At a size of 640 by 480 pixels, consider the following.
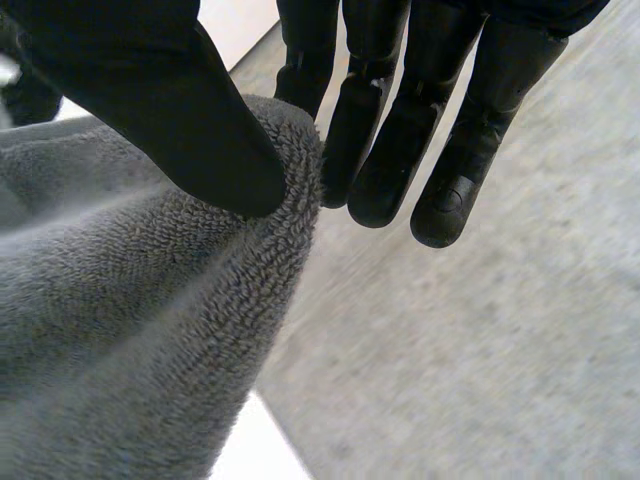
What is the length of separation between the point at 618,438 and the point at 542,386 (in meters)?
0.101

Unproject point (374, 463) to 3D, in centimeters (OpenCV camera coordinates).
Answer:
(9.1, 35.6, 61.4)

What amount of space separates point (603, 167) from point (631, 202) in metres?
0.066

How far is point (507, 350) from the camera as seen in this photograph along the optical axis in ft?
1.934

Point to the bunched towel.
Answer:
(121,331)

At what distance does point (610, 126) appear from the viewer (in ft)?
2.015

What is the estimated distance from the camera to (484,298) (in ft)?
2.032

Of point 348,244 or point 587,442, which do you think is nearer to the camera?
point 587,442

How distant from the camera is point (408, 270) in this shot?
675mm

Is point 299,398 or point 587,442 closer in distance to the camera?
point 587,442

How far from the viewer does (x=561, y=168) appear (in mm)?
625

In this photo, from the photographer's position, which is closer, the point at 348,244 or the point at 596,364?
the point at 596,364

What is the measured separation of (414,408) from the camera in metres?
0.615

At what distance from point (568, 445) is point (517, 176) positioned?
0.402 meters

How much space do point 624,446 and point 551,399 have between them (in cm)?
9.2

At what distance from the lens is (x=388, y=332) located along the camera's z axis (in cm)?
66.0

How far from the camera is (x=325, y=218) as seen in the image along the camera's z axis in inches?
29.93

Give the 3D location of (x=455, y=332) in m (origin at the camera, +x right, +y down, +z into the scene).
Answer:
(0.220, 0.152, 0.622)
